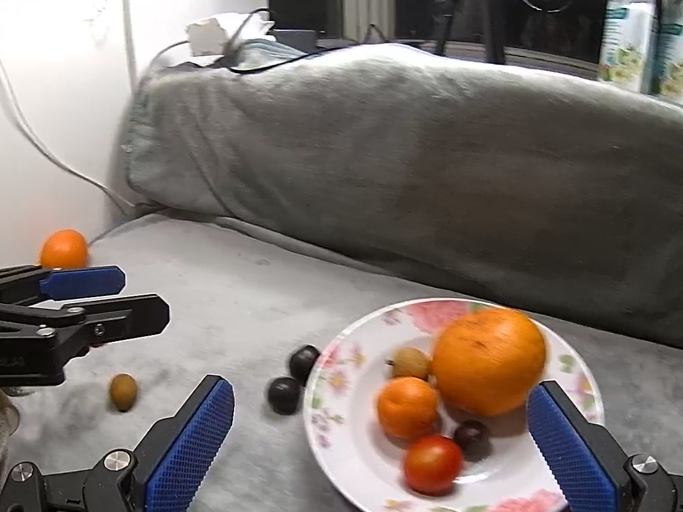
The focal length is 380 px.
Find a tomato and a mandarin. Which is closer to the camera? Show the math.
Tomato: at (433, 463), depth: about 17.8 cm
Mandarin: at (408, 407), depth: about 20.3 cm
Depths: 17.8 < 20.3
Closer: tomato
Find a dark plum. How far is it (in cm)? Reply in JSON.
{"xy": [472, 439], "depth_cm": 19.6}
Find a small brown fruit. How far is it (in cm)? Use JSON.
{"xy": [410, 363], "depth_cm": 23.9}
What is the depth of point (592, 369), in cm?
25.4
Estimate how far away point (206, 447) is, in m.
0.088
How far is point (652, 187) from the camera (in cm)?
22.2
